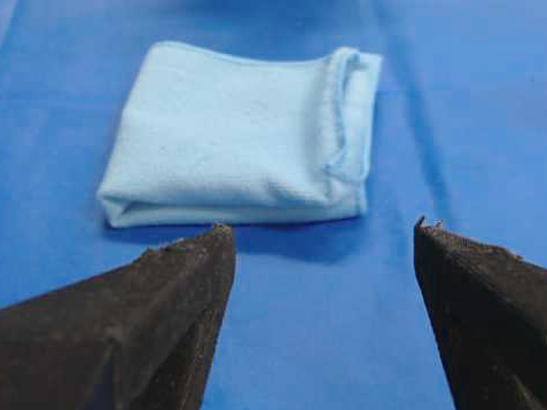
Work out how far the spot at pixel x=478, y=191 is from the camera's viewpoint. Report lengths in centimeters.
Roughly 40.7 centimeters from the viewpoint.
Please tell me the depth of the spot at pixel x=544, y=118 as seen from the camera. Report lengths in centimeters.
I'd estimate 45.3 centimeters.
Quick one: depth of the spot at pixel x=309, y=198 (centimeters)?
37.5 centimeters.
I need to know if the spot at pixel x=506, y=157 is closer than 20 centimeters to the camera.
Nope.
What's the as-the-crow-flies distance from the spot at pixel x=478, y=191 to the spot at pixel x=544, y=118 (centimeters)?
Straight line: 8.5 centimeters.
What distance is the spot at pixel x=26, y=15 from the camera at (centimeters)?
About 55.9 centimeters.
